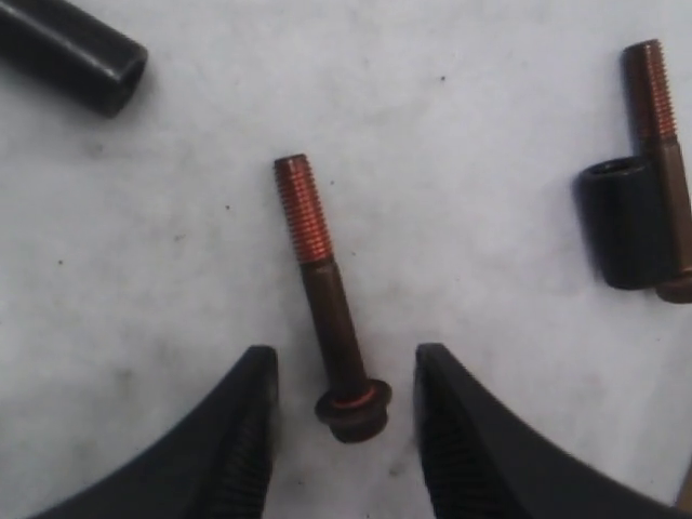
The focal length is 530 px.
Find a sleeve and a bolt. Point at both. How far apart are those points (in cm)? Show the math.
Sleeve: at (70, 49), depth: about 10.7 cm
Bolt: at (330, 314), depth: about 13.3 cm
Difference across the image: about 7.7 cm
Depth difference = 13.3 - 10.7 = 2.6 cm
Distance = sqrt(difference across the image^2 + depth difference^2) = sqrt(7.7^2 + 2.6^2) = 8.1 cm
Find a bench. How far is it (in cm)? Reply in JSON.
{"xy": [487, 108], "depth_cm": 14.4}
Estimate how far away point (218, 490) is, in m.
0.069
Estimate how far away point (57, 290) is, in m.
0.127
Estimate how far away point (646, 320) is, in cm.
16.6
